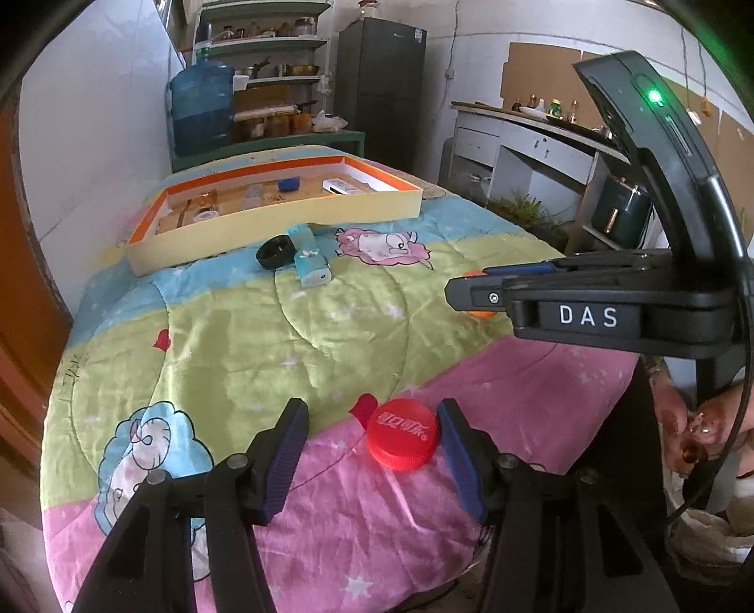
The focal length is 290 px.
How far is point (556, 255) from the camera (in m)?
0.275
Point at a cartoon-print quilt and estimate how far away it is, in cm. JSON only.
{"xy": [236, 330], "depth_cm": 15.7}
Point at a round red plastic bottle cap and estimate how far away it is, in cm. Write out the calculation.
Position in the image: (402, 434)
Edge pixels: (366, 434), (438, 434)
Size in the image = 438 - 366 = 72 px
Physical size ~ 2.8 cm
Distance from the camera = focal length * physical size / size in the image = 290 * 2.8 / 72 = 11.3 cm
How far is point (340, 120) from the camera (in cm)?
101.3
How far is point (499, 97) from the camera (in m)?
1.372
